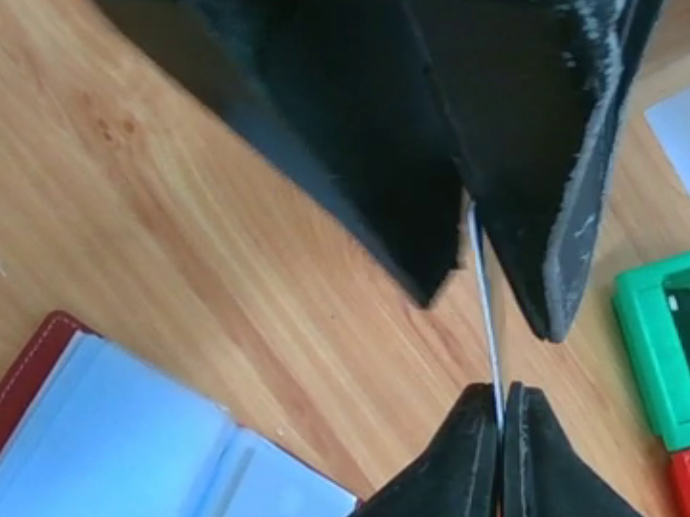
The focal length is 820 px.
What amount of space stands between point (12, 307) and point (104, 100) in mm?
101

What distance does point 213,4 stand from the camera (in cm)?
10.4

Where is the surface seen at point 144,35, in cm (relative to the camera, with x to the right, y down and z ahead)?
(-2.5, -2.9, 11.6)

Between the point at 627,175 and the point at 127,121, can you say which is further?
the point at 627,175

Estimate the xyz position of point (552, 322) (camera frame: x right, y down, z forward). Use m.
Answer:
(0.035, 0.011, 0.135)

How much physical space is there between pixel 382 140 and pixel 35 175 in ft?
0.806

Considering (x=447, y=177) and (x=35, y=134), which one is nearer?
(x=447, y=177)

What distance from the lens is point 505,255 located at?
123 millimetres

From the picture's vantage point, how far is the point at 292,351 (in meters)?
0.384

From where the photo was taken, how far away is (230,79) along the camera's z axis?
115 mm

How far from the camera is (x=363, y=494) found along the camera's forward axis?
37.9 centimetres

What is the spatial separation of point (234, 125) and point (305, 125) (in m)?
0.013

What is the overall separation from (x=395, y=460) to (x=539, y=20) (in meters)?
0.342

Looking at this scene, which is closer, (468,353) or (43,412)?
(43,412)

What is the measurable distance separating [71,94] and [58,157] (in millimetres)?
30

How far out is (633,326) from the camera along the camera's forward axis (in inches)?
20.24

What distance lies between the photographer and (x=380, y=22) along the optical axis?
4.90 inches

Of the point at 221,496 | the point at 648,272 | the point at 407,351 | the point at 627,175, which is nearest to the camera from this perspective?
the point at 221,496

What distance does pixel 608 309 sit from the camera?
54.4 centimetres

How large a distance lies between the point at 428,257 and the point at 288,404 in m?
0.237

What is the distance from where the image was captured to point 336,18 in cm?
11.8

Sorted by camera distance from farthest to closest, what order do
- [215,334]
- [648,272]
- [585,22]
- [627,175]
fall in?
[627,175], [648,272], [215,334], [585,22]

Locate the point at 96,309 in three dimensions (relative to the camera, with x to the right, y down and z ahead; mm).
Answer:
(-93, 20, 339)
